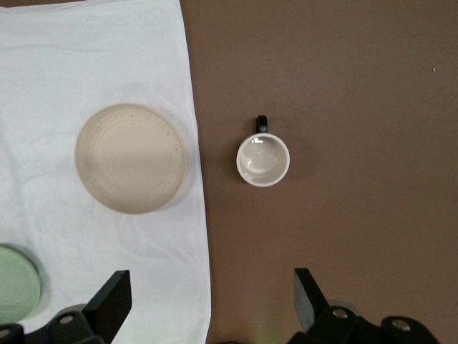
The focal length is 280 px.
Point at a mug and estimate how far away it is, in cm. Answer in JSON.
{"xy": [262, 154], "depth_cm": 57.2}
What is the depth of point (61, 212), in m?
0.60
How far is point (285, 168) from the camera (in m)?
0.51
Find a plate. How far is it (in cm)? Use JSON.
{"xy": [131, 153], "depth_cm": 57.1}
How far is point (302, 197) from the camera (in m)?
0.59
